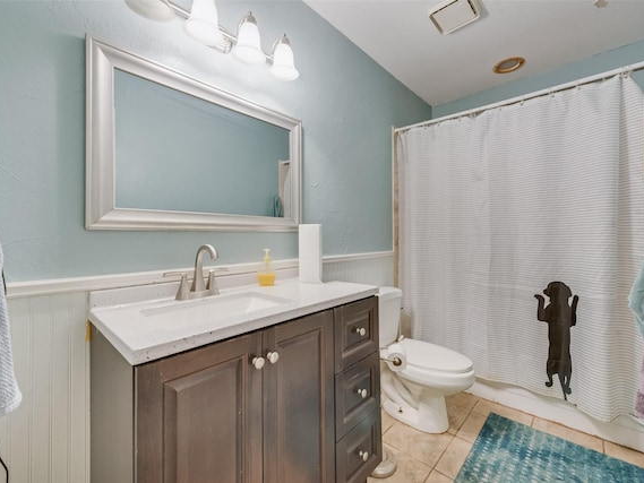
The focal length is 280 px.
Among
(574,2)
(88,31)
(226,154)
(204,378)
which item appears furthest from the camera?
(574,2)

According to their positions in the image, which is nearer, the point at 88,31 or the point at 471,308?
the point at 88,31

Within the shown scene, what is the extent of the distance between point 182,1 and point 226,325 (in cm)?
120

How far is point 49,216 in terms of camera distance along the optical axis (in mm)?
810

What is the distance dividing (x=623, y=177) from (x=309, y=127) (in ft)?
5.25

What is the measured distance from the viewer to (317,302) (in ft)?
3.05

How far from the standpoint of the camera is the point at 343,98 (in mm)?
1796

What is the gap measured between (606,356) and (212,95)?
221 cm

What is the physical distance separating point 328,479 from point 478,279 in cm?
143

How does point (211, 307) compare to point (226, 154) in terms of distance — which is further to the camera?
point (226, 154)

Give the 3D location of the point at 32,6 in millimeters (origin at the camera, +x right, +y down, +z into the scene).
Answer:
(-806, -654, 787)

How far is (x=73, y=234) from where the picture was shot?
846mm

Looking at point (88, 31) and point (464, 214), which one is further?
point (464, 214)

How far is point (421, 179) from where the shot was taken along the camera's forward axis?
2.06 meters

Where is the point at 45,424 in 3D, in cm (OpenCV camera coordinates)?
(-79, 52, 80)

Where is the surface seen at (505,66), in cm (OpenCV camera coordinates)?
(136, -130, 213)

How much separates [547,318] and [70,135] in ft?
7.51

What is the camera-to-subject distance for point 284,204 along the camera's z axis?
1.43 m

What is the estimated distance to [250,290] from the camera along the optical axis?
1183 mm

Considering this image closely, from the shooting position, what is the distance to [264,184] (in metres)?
1.36

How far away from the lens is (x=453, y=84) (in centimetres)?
237

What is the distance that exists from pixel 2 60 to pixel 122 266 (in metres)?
0.62

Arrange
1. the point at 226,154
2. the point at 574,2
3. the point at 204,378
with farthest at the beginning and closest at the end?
the point at 574,2 > the point at 226,154 > the point at 204,378
